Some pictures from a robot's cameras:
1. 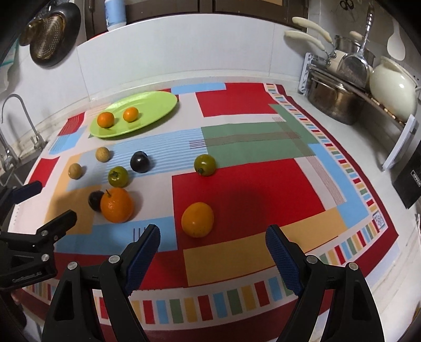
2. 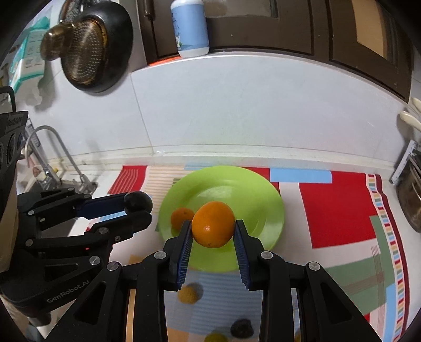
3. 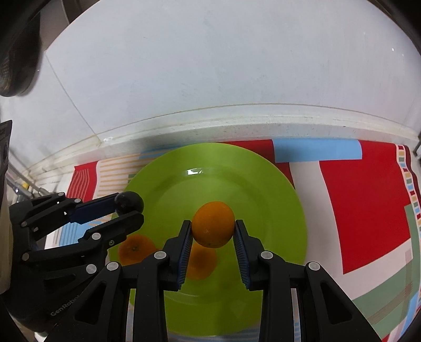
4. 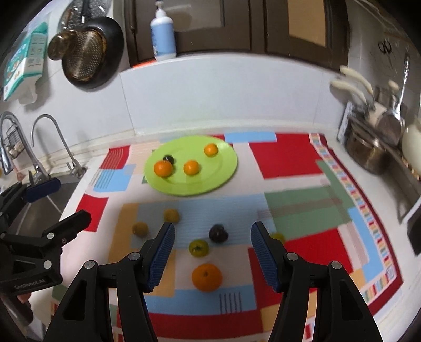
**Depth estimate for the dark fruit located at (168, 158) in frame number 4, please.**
36.8 cm.

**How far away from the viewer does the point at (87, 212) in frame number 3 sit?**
10.8 cm.

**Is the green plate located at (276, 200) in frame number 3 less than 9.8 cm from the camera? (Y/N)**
N.

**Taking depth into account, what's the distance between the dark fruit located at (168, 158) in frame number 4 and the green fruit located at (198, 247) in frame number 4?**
22.8 cm.

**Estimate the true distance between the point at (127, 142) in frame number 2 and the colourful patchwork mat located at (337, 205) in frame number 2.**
50.8 cm.

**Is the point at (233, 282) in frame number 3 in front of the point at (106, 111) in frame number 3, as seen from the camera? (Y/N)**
Y.

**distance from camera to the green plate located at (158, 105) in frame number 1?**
33.7 cm.

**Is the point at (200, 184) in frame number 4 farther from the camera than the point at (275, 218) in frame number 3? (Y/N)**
Y.

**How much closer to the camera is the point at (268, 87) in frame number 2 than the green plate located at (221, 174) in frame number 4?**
10.5 cm.

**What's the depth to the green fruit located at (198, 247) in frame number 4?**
21.5 cm.

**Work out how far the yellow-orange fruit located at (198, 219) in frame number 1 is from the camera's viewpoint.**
14.2 cm.

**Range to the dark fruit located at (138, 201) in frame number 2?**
12.9 cm.

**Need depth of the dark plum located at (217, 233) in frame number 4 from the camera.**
23.0 cm.

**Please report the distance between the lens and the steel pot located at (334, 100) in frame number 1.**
31.7 cm.

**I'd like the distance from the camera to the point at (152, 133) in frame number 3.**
20.6 cm.

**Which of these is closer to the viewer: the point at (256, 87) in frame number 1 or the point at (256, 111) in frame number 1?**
The point at (256, 111) in frame number 1.

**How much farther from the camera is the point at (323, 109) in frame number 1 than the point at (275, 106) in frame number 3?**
19.0 cm.

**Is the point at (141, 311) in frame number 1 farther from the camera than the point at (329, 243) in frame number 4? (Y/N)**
N.

